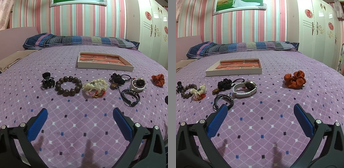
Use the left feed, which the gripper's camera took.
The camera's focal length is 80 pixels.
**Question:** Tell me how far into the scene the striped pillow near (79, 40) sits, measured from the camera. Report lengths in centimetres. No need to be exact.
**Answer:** 115 centimetres.

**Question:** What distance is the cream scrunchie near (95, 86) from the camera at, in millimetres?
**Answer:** 223 millimetres.

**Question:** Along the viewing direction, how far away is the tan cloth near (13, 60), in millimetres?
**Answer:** 589 millimetres.

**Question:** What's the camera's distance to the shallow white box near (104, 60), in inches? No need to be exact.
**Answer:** 21 inches.

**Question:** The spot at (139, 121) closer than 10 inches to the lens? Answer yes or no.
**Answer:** Yes.

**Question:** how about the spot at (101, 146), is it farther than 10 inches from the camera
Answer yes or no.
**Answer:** No.

